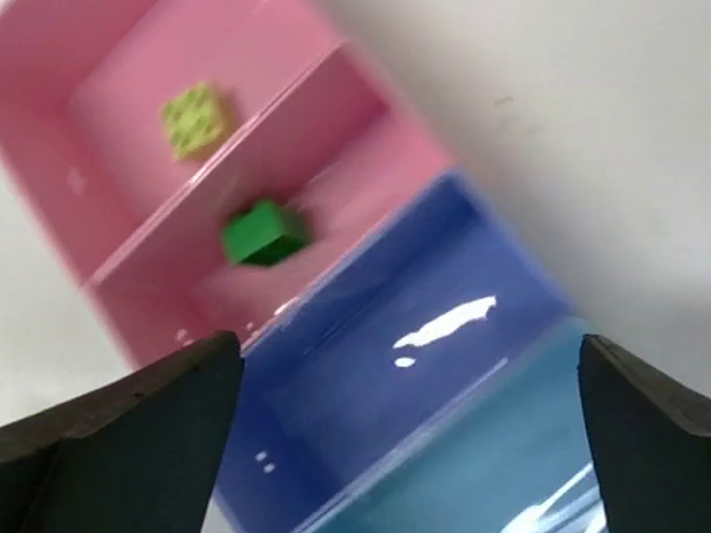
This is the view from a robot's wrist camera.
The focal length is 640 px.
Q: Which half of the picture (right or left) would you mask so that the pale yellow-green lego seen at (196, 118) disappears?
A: Left.
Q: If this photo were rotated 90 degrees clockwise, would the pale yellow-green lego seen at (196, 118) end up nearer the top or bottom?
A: Top.
